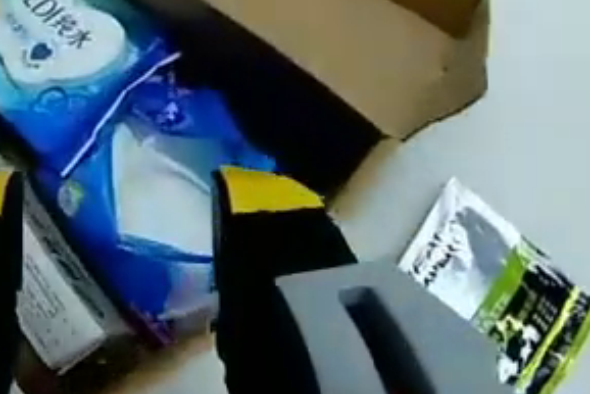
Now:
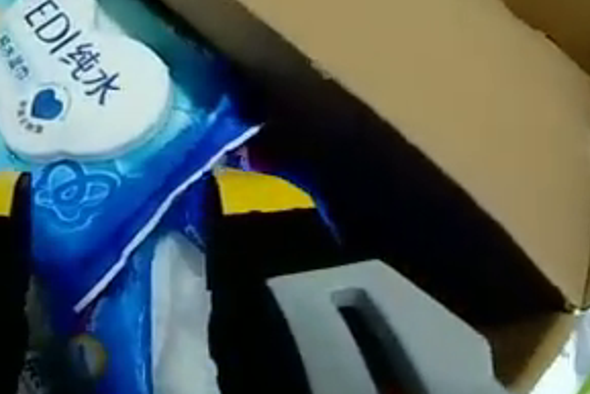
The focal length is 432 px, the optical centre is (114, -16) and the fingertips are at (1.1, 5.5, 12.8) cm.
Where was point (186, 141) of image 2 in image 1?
[134, 66]
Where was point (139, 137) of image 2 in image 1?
[104, 69]
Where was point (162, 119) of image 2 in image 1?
[120, 58]
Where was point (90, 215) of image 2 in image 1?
[72, 115]
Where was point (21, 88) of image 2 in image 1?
[22, 43]
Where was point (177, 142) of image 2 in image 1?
[129, 69]
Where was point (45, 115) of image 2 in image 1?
[41, 57]
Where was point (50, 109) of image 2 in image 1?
[43, 54]
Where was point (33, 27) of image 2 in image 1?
[30, 7]
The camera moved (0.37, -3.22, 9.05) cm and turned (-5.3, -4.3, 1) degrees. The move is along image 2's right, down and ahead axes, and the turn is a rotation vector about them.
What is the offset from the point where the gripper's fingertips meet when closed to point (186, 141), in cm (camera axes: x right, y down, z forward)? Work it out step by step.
Match in image 1: (134, 66)
Lens distortion: too large to triangulate
Depth by eye ≈ 14.0 cm
Right of the camera ≈ 2.5 cm
Down from the camera ≈ 5.4 cm
Offset = (right, down, depth) - fingertips = (2.5, 5.4, 14.0) - (1.1, 5.5, 12.8) = (1.4, -0.1, 1.2) cm
If I closed now, would that point be between the fingertips? maybe
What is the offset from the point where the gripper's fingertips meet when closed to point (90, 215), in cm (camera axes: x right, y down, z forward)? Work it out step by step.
Match in image 1: (72, 115)
Lens distortion: too large to triangulate
Depth by eye ≈ 13.5 cm
Right of the camera ≈ -0.8 cm
Down from the camera ≈ 8.1 cm
Offset = (right, down, depth) - fingertips = (-0.8, 8.1, 13.5) - (1.1, 5.5, 12.8) = (-1.9, 2.6, 0.7) cm
If I closed now, would that point be between the fingertips? no
